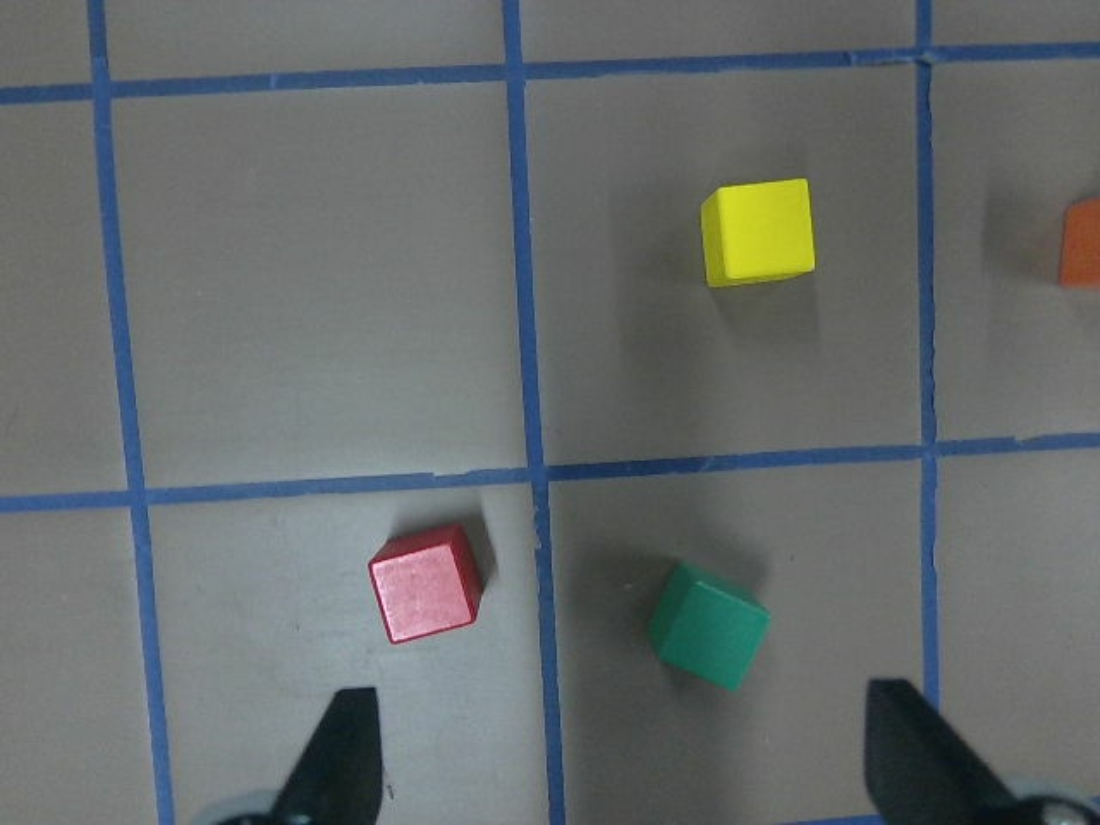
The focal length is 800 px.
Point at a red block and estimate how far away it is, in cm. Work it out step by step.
Position in the image: (425, 580)
Edge pixels: (412, 534), (440, 632)
Size in pixels = √((440 − 412)² + (632 − 534)²) = 102 px
Actual size ≈ 5.7 cm
Distance = focal length × actual size / size in pixels = 800 × 5.7 / 102 = 44.7 cm
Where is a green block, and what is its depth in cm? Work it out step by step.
Position in the image: (708, 628)
Edge pixels: (659, 605), (757, 650)
Size in pixels = √((757 − 659)² + (650 − 605)²) = 108 px
Actual size ≈ 6.0 cm
Distance = focal length × actual size / size in pixels = 800 × 6.0 / 108 = 44.4 cm
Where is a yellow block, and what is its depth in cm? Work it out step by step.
Position in the image: (758, 227)
Edge pixels: (704, 238), (812, 227)
Size in pixels = √((812 − 704)² + (238 − 227)²) = 109 px
Actual size ≈ 5.8 cm
Distance = focal length × actual size / size in pixels = 800 × 5.8 / 109 = 42.6 cm
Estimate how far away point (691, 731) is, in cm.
49.4
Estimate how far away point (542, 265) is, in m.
0.470
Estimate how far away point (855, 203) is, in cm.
47.5
